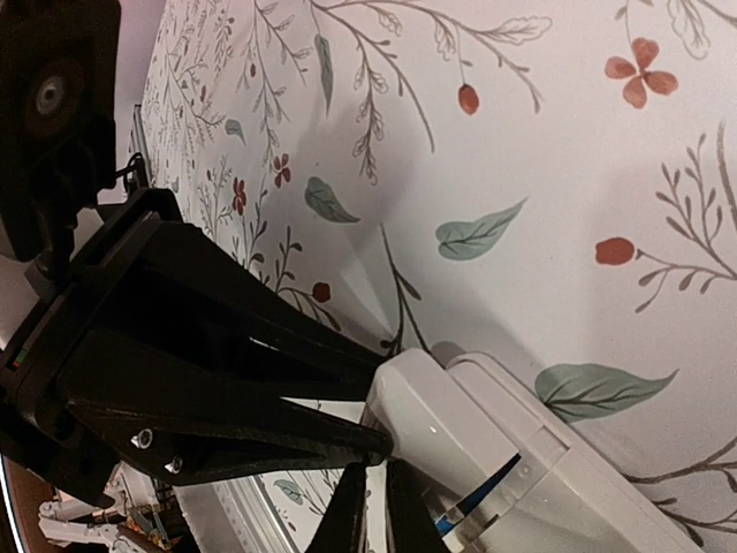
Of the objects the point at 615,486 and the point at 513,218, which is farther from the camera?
the point at 513,218

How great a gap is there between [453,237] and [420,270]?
0.54 inches

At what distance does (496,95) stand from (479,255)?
38mm

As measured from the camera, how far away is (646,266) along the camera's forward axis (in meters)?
0.062

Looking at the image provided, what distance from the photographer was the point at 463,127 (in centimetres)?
9.0

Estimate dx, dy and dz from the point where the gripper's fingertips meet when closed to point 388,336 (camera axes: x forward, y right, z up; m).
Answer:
(0.025, 0.004, 0.034)

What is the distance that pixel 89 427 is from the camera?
7.3 centimetres

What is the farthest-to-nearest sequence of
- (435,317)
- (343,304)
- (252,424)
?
(343,304)
(435,317)
(252,424)

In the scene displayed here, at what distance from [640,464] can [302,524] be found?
0.603 ft

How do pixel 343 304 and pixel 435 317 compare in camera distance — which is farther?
pixel 343 304

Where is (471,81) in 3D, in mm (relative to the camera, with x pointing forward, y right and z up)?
(86, 25, 47)

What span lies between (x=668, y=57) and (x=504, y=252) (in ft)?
0.185

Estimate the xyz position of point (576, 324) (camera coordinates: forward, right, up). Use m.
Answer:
(0.075, 0.043, -0.010)

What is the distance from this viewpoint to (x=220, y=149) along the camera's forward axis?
20.5 cm

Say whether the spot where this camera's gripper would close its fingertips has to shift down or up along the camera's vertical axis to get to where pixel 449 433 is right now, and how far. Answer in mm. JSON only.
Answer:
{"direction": "up", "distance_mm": 20}

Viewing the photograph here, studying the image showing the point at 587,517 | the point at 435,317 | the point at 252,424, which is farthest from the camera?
the point at 435,317

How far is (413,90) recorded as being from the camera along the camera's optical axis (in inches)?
3.93

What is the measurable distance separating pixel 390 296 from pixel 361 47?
3.16 inches

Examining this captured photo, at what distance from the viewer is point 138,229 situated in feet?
0.332

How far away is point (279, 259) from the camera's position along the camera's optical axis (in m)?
0.163

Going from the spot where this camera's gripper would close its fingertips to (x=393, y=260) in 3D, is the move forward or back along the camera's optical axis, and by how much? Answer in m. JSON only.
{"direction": "forward", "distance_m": 0.020}

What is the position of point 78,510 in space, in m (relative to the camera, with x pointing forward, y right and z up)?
(0.588, -0.641, -0.518)

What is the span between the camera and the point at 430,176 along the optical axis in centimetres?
10.0

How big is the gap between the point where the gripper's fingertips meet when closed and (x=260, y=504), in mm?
187

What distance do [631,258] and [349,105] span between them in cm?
9.5

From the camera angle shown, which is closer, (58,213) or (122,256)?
(58,213)

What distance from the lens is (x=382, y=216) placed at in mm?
114
